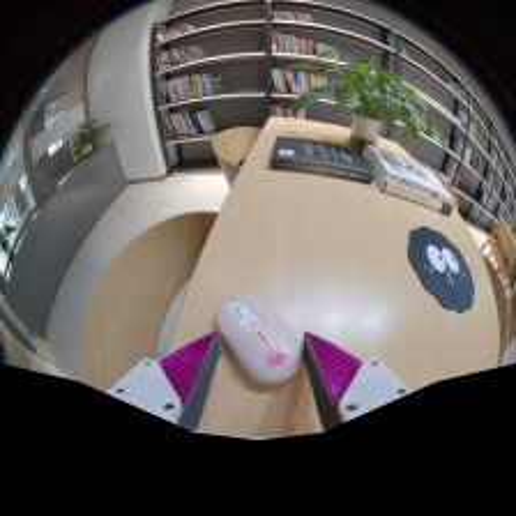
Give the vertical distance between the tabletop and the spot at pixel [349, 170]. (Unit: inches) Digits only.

1.0

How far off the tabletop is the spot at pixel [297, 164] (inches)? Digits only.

0.8

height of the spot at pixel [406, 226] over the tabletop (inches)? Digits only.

0.0

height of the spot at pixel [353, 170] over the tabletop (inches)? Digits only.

1.1

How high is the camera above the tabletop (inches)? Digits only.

8.5

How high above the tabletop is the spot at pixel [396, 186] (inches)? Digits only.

1.0

